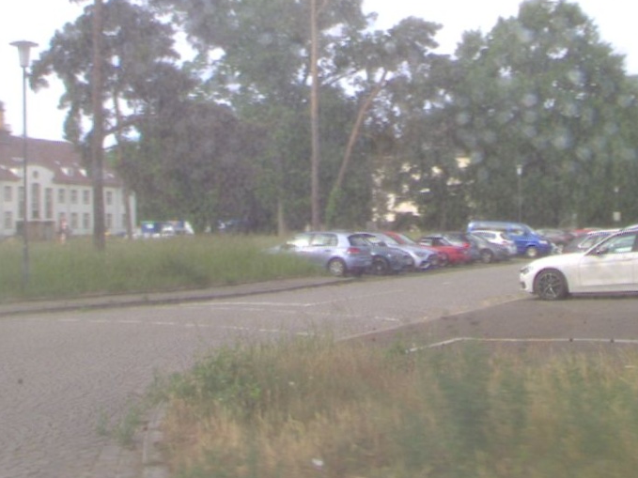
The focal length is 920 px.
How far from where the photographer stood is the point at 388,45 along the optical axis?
78861mm

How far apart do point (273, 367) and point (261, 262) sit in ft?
63.6

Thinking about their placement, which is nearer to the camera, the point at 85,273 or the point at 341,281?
the point at 85,273

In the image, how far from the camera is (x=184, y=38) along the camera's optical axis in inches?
1410

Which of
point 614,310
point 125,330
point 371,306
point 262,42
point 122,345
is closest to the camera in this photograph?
point 122,345

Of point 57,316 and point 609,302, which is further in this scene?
point 609,302

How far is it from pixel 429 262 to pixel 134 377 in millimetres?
25834

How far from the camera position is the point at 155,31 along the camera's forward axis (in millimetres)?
34834

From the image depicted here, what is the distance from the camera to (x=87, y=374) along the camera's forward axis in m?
9.76

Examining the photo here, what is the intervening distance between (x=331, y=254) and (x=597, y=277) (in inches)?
475

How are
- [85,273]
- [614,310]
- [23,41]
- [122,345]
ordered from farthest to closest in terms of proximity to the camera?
[85,273] → [23,41] → [614,310] → [122,345]

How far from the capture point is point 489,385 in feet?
23.7

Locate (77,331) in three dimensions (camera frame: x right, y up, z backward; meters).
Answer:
(-3.59, -1.31, -13.67)

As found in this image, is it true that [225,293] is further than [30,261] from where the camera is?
Yes

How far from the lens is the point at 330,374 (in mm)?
7073

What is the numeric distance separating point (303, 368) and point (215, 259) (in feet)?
59.9

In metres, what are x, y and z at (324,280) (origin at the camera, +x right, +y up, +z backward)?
(0.13, -1.15, -26.68)

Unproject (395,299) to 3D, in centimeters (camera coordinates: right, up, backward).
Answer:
(167, -127, -2049)

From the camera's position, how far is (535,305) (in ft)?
59.1

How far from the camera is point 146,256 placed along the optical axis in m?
23.8

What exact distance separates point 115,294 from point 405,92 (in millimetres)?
60158

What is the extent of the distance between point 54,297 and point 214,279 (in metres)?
5.15

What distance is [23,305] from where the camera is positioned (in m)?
18.2
